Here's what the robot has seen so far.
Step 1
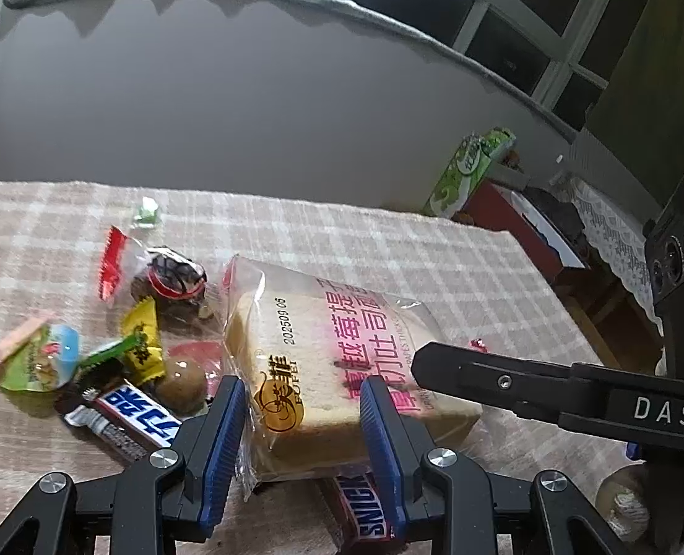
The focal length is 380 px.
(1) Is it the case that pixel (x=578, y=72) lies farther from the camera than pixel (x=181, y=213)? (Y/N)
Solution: Y
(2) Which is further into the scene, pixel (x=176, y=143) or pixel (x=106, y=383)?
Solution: Pixel (x=176, y=143)
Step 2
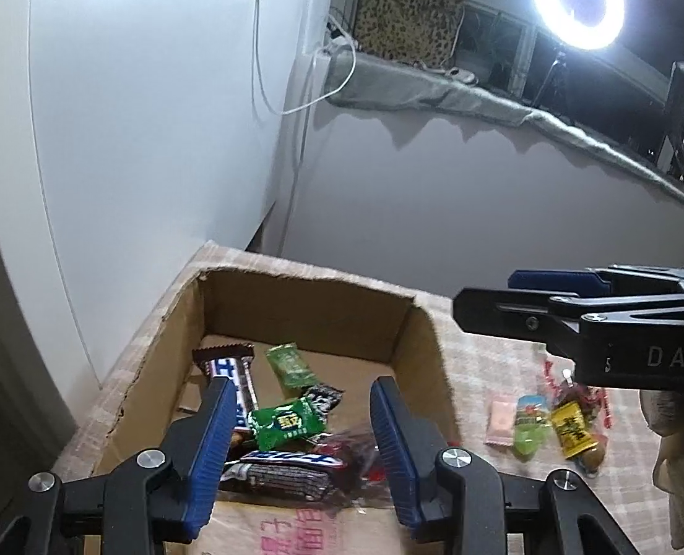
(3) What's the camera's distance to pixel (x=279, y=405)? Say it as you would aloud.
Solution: Twenty-four centimetres
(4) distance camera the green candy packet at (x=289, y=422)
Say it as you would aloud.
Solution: Twenty-one centimetres
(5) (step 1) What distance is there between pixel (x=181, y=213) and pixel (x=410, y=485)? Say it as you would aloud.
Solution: Twenty-six centimetres
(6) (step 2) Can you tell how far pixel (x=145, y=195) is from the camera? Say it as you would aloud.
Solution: Twenty-six centimetres
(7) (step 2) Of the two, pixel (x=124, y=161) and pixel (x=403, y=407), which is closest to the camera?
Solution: Pixel (x=403, y=407)
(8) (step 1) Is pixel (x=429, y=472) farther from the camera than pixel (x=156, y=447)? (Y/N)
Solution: N
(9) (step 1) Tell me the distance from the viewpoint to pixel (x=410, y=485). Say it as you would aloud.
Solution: Seven centimetres
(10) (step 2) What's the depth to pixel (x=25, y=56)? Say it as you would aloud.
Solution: Nine centimetres
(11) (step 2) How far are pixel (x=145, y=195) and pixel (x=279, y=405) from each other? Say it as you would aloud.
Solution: Eighteen centimetres
